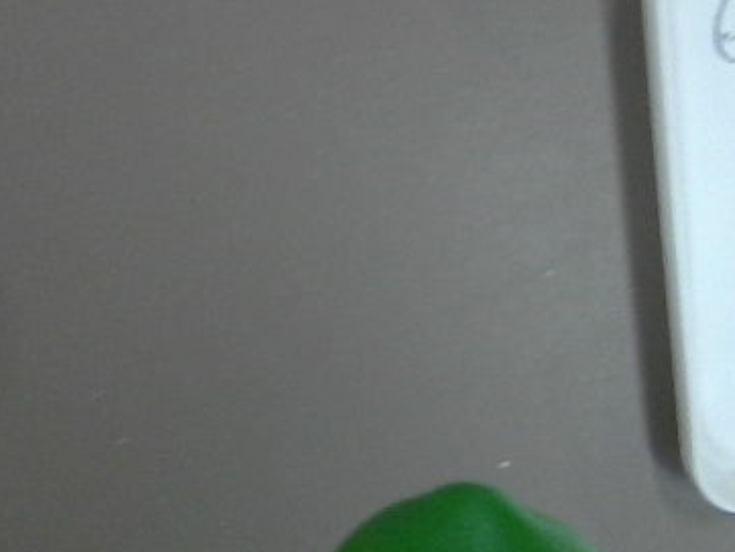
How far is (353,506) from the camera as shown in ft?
0.94

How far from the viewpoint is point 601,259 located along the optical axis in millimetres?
292

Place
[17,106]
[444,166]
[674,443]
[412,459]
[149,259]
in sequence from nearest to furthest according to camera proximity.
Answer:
[17,106] → [149,259] → [444,166] → [412,459] → [674,443]

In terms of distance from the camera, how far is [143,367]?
0.25 m

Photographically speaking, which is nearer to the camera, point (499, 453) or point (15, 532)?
point (15, 532)

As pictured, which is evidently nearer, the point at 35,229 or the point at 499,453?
the point at 35,229

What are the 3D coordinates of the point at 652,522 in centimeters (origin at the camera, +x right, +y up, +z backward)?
(10.0, -8.6, -33.6)

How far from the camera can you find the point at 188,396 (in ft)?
0.84

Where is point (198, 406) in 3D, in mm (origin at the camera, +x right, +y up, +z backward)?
(-45, -35, -258)

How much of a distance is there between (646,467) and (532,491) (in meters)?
0.04

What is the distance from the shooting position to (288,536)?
282mm

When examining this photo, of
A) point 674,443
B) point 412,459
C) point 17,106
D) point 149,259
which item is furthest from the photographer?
point 674,443

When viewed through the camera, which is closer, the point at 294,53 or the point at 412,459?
the point at 294,53

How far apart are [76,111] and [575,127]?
13.9 cm

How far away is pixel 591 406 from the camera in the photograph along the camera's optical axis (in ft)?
1.01

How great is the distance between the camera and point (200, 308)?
0.25 m

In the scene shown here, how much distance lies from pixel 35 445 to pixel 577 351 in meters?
0.16

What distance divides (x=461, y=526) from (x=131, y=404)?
13.7 cm

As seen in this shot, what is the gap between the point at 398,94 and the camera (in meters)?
0.25

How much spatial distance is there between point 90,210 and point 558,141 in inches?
5.18

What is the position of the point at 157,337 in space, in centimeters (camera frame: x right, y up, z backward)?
(-5.4, -1.6, -24.7)

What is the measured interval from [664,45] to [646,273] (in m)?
0.07

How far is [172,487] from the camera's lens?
0.861ft
